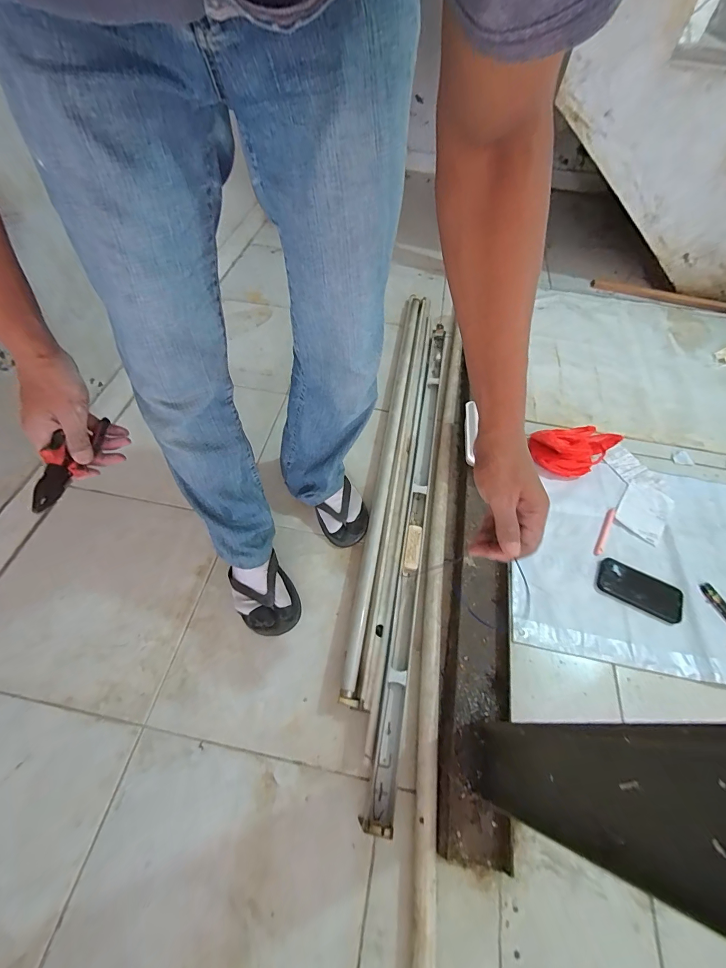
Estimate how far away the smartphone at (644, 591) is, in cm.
78.2
